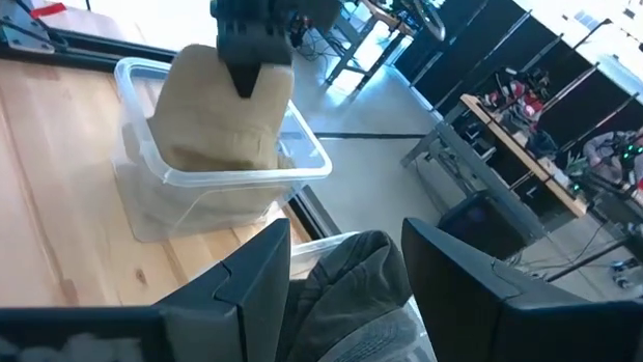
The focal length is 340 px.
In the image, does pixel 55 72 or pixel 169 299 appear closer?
pixel 169 299

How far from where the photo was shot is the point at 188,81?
0.357 metres

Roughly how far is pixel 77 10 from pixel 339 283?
688mm

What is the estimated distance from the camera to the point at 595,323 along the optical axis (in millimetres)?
42

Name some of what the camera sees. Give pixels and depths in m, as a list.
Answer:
- dark hat [348,289]: 0.317 m

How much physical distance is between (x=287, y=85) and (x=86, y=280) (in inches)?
11.89

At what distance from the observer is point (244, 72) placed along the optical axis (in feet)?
1.112

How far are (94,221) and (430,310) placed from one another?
0.430 m

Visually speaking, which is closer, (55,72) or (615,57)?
(55,72)

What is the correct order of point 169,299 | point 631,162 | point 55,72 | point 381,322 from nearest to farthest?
point 169,299 < point 381,322 < point 55,72 < point 631,162

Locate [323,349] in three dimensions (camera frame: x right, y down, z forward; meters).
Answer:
(0.001, 0.138, 0.277)

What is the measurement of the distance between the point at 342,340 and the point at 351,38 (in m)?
3.078

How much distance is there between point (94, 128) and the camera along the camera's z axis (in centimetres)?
48.2

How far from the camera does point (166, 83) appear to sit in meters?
0.364

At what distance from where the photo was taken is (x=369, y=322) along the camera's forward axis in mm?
289

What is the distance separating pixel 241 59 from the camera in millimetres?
267

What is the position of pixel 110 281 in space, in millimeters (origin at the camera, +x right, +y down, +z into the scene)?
(-230, 110, 365)

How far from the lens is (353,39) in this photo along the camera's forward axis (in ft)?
9.838
